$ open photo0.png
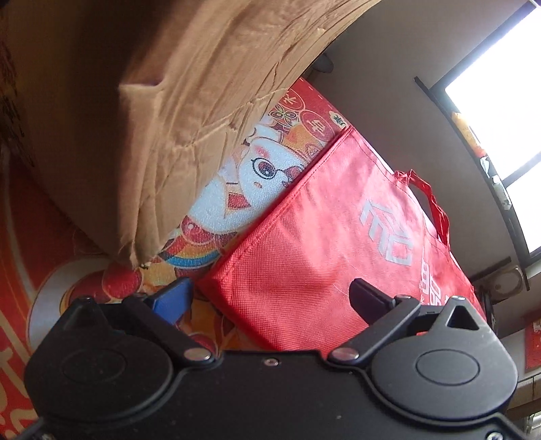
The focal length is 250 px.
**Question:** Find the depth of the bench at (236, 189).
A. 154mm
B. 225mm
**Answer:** B. 225mm

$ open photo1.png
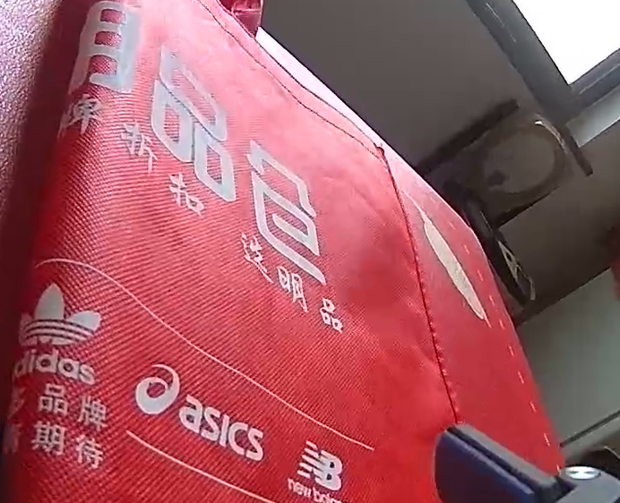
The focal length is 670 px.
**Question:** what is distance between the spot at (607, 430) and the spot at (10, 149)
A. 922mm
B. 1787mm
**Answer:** B. 1787mm

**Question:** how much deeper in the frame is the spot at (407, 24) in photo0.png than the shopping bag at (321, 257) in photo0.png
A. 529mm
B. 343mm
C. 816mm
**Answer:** A. 529mm

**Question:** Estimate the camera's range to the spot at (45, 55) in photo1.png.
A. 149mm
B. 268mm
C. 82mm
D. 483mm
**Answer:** B. 268mm

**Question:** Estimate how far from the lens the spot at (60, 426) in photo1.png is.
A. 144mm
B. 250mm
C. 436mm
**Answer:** A. 144mm

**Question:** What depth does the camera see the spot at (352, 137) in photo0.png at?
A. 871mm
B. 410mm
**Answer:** B. 410mm

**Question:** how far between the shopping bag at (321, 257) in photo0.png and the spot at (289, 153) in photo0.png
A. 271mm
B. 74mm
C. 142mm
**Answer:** C. 142mm

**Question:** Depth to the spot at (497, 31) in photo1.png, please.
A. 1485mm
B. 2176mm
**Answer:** A. 1485mm

